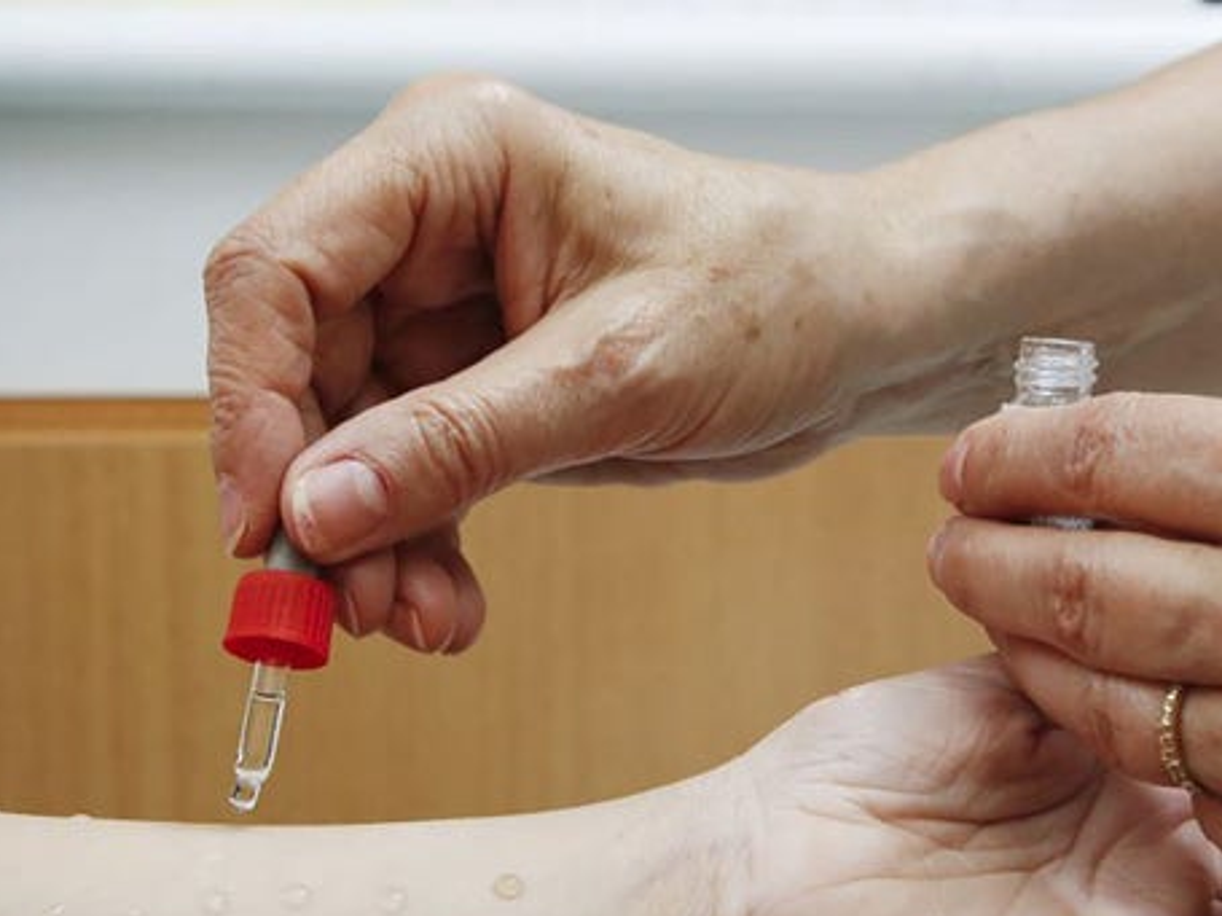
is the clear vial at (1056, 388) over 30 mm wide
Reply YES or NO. NO.
